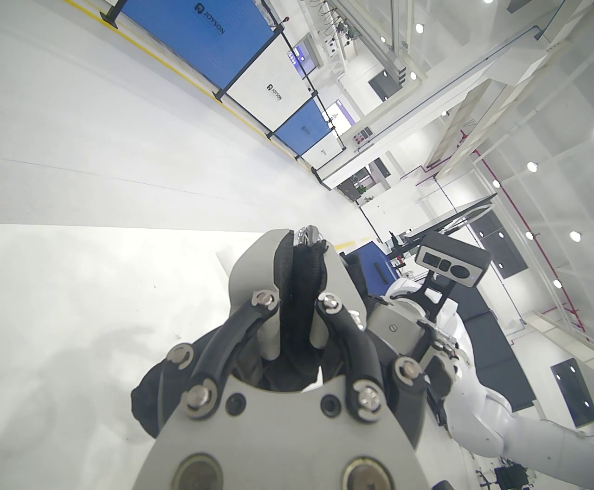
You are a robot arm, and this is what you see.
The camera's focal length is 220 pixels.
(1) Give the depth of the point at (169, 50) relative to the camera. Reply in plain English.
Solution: From where the picture was taken, the point at (169, 50) is about 229.2 centimeters away.
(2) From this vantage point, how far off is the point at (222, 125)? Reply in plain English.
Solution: The camera is separated from the point at (222, 125) by 263.4 centimeters.
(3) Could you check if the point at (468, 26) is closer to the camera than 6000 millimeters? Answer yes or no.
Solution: Yes
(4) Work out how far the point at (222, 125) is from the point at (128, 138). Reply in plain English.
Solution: Measured in 3D, the distance from the point at (222, 125) to the point at (128, 138) is 157.0 centimeters.
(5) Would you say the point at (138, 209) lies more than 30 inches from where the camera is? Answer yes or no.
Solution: Yes
